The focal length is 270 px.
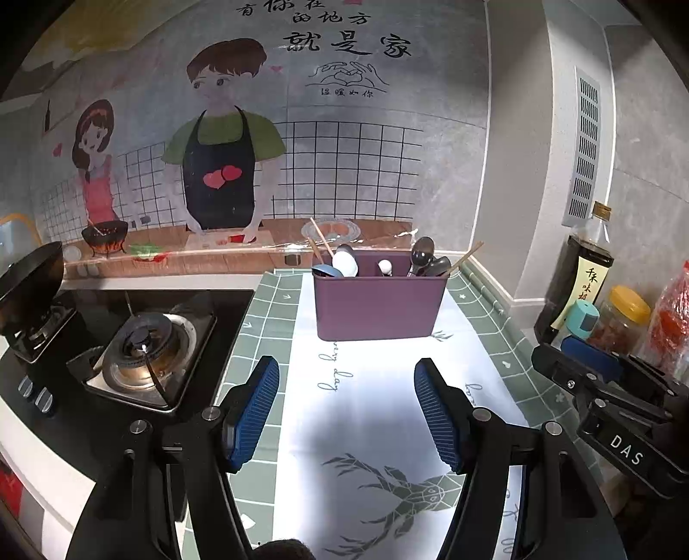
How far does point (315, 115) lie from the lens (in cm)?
40.2

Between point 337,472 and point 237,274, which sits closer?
point 337,472

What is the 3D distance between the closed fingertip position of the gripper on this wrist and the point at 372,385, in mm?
209

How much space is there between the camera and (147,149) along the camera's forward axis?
1.278 feet

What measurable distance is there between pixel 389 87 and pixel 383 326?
42.5 centimetres

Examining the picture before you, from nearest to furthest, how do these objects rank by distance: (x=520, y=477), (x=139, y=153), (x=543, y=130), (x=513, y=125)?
(x=520, y=477), (x=543, y=130), (x=513, y=125), (x=139, y=153)

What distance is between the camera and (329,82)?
0.37 meters

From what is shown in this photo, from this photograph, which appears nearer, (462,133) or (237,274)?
(462,133)

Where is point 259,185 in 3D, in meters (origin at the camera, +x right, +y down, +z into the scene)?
(-0.167, -0.206, 0.466)

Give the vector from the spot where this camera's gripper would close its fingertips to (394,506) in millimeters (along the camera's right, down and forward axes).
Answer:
(46, 167, 54)

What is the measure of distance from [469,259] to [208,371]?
1.783 ft

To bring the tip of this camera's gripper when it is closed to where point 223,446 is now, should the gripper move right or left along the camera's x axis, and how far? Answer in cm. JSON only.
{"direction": "left", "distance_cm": 3.7}

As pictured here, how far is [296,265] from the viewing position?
547mm

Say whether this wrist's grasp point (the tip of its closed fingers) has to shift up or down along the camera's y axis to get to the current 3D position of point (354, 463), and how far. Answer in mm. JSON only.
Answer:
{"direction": "down", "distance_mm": 139}

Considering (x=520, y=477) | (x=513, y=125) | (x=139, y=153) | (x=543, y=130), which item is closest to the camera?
(x=520, y=477)

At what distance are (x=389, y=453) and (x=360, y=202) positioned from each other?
0.43m

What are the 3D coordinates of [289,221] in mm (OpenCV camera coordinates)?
(-113, -140, 510)

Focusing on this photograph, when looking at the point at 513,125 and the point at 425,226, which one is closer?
the point at 513,125

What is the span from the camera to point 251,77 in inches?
13.69

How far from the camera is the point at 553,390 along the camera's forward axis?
268 mm

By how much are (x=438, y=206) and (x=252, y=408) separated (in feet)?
1.72

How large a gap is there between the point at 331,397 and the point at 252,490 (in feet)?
0.48

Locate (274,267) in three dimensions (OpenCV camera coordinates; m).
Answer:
(-0.151, -0.050, 0.546)

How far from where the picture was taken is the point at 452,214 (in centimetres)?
51.6

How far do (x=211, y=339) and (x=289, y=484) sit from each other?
0.25 meters

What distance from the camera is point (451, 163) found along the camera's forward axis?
457 millimetres

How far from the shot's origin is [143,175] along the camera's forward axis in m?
0.42
